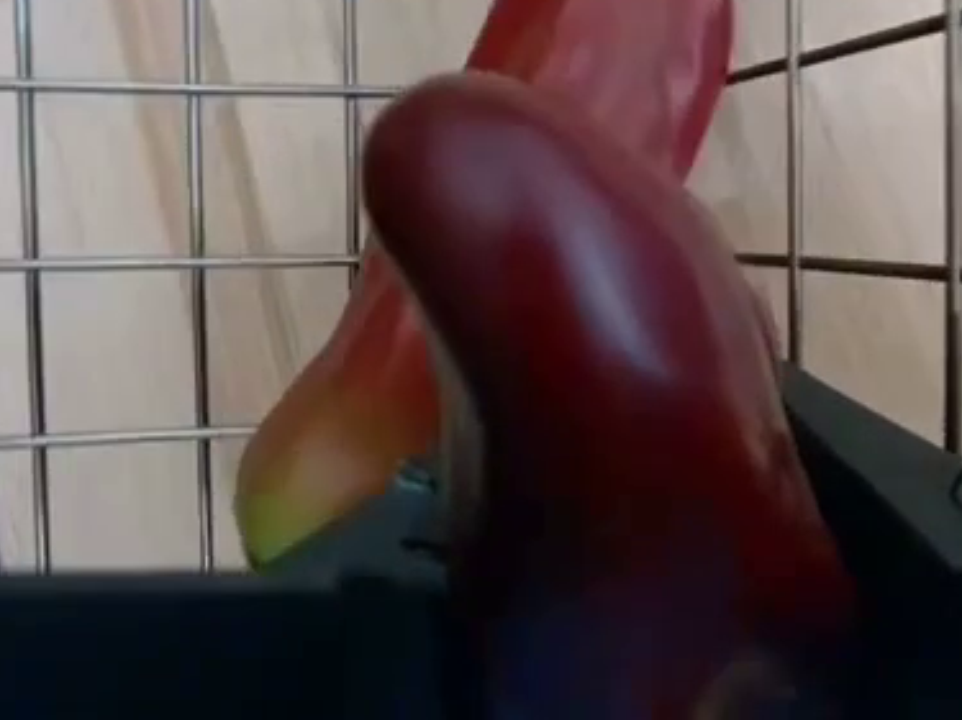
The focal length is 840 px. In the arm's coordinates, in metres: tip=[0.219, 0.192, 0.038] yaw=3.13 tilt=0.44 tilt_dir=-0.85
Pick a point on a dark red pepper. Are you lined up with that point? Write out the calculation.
Dark red pepper: at (581, 616)
Spot straight below the gripper: (716, 355)
Error right in the picture ≈ 0.003 m
Error up in the picture ≈ -0.006 m
Picture right, in the arm's axes = (cos(yaw), sin(yaw)) = (cos(3.13), sin(3.13)) = (-1.000, 0.012)
Picture up, in the arm's axes = (-sin(yaw), cos(yaw)) = (-0.012, -1.000)
Move = error right · picture right + error up · picture up = 0.003 · (-1.000, 0.012) + (-0.006) · (-0.012, -1.000) = (-0.003, 0.006) m
Goal = tip + move = (0.219, 0.192) + (-0.003, 0.006) = (0.216, 0.198) m
Length of the move = √((-0.003)² + 0.006²) = 0.007 m
Lined up (within 0.02 m)? 0.007 < 0.02, so yes
